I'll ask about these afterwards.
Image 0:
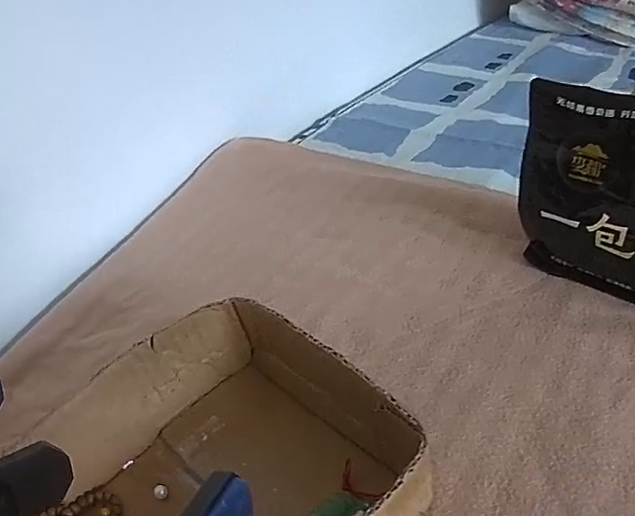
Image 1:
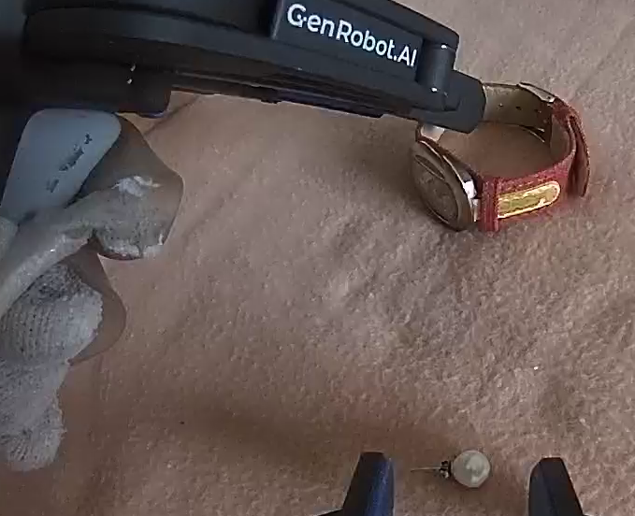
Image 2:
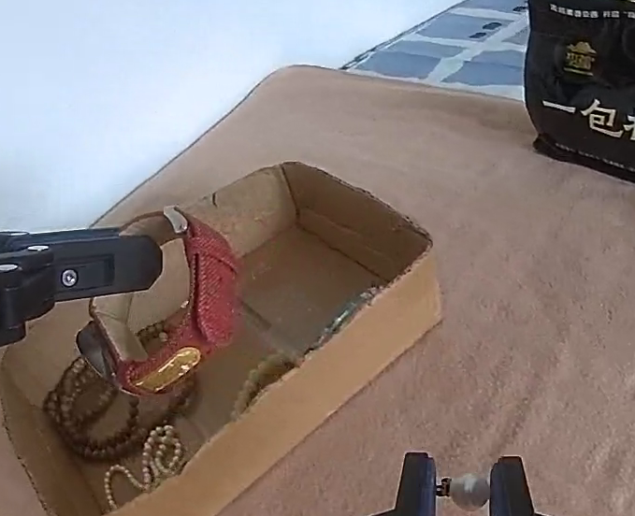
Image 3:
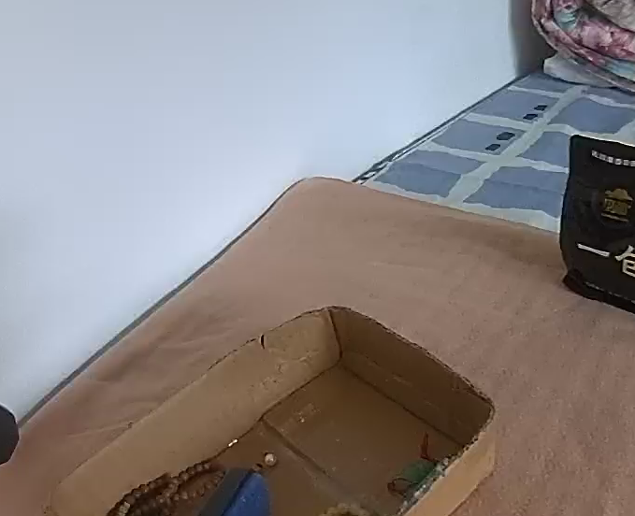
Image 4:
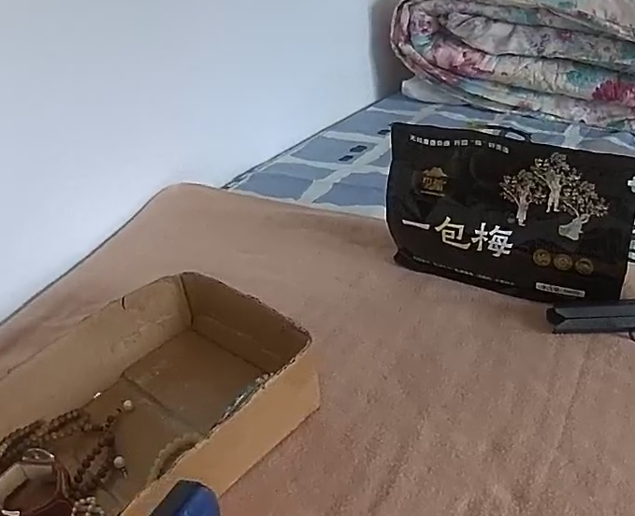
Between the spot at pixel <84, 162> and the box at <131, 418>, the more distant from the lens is the spot at pixel <84, 162>.
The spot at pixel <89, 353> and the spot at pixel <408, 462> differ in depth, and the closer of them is the spot at pixel <408, 462>.
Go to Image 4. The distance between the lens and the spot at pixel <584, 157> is 0.444 m.
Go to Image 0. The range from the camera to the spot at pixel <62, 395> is 0.398 m.
